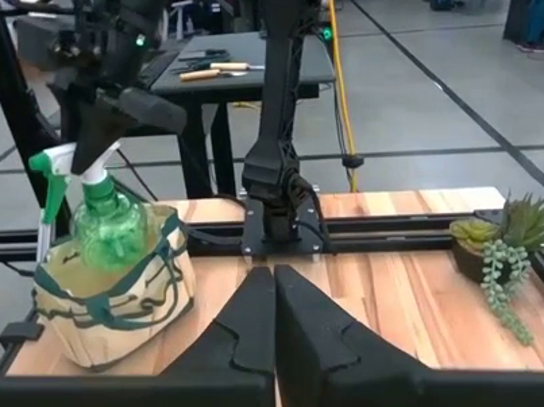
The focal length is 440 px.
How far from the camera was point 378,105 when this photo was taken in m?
3.75

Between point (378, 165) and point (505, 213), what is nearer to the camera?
point (505, 213)

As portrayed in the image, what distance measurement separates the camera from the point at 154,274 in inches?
20.03

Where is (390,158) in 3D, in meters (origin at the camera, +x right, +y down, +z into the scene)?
(0.764, -0.293, 2.942)

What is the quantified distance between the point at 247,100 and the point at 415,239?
1.798 ft

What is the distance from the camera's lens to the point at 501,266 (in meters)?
0.60

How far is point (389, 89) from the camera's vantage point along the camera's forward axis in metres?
4.05

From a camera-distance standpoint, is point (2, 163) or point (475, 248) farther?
point (2, 163)

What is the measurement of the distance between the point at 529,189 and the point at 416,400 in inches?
111.76

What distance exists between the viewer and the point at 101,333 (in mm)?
485

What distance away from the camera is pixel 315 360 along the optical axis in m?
0.07

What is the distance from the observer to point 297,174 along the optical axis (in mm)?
681

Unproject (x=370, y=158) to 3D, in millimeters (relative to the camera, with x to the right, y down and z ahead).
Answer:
(639, -296, 2961)

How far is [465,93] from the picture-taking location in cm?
383.6

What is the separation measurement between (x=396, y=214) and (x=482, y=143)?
2562 millimetres

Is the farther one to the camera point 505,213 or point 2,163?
point 2,163

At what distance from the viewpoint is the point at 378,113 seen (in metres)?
3.59

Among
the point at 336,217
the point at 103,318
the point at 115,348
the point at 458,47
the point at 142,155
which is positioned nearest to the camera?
the point at 103,318

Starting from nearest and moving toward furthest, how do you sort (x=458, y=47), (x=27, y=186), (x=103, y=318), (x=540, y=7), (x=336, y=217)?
(x=103, y=318) → (x=336, y=217) → (x=27, y=186) → (x=540, y=7) → (x=458, y=47)

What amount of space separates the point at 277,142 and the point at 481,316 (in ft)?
1.18

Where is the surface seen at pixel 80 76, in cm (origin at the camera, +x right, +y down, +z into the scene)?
(-16.8, -11.2, 36.9)

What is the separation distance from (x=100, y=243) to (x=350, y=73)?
14.415ft

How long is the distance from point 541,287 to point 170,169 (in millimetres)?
2561
